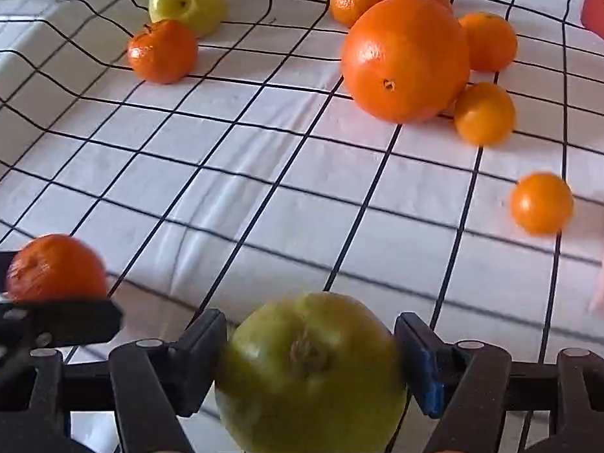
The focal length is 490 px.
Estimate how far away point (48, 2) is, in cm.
35.9
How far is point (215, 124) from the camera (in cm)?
28.5
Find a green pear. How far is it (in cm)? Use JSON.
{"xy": [312, 373], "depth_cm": 10.3}
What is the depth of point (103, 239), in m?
0.235
